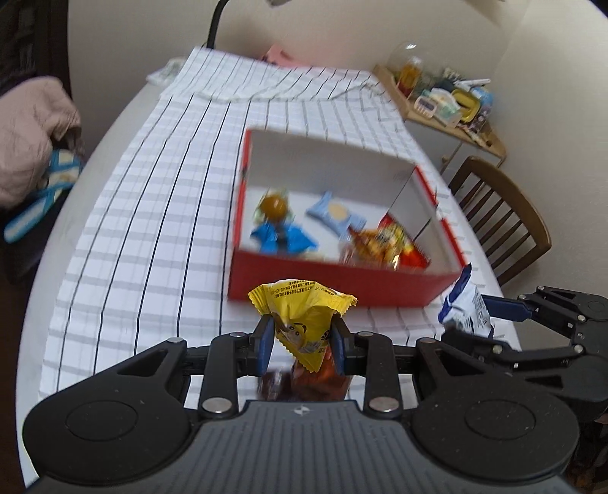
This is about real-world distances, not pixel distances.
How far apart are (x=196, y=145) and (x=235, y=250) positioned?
337 millimetres

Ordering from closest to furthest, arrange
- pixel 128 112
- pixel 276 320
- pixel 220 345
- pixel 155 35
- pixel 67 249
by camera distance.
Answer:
pixel 220 345
pixel 276 320
pixel 67 249
pixel 128 112
pixel 155 35

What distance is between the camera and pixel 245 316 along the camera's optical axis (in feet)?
1.034

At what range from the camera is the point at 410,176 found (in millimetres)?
444

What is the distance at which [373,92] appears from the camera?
2.661 feet

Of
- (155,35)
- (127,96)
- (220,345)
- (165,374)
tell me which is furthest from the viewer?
(127,96)

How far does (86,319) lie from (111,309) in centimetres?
3.6

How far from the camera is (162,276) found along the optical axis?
12.40 inches

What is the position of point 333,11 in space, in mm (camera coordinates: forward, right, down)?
(743, 118, -872)

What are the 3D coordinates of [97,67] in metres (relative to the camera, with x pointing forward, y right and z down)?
(0.713, -0.800, -0.729)

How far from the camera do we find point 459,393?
0.058 m

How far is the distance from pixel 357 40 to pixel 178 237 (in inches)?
39.40

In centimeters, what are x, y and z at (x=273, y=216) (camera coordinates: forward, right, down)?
(39.2, -3.8, -5.1)

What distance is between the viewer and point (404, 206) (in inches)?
18.20

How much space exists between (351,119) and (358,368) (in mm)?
751

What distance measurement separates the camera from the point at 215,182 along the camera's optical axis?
43.2cm

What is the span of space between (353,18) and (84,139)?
4.086ft

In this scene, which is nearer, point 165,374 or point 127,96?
point 165,374

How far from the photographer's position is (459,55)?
0.876 m

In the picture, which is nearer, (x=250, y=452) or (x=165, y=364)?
(x=250, y=452)

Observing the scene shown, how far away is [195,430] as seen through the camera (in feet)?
0.166

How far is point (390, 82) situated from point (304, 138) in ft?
2.349

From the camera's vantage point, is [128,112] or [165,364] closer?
[165,364]
